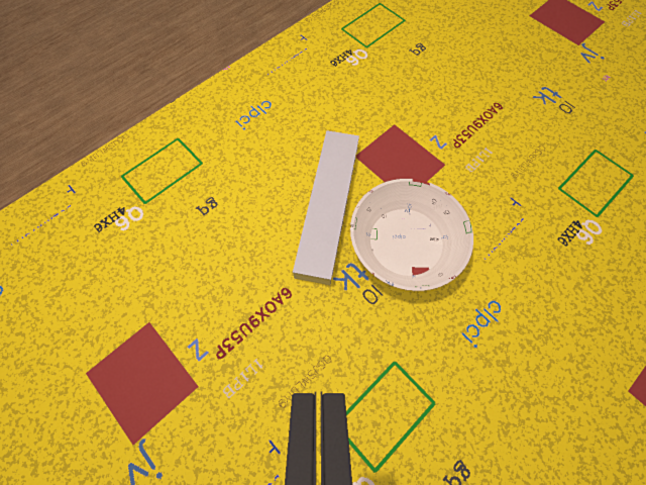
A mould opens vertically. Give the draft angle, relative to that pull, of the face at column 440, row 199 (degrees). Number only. 37
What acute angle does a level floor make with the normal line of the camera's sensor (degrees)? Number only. 67
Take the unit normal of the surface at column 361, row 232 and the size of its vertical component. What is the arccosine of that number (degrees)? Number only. 52
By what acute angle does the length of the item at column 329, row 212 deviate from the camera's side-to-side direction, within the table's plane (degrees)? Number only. 79
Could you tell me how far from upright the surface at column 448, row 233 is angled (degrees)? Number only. 39
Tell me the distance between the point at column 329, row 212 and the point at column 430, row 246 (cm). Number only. 8.1
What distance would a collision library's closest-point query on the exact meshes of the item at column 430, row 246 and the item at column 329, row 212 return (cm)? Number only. 1.1
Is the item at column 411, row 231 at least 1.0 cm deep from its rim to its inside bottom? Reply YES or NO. YES
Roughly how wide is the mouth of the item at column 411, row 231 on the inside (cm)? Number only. 8.4
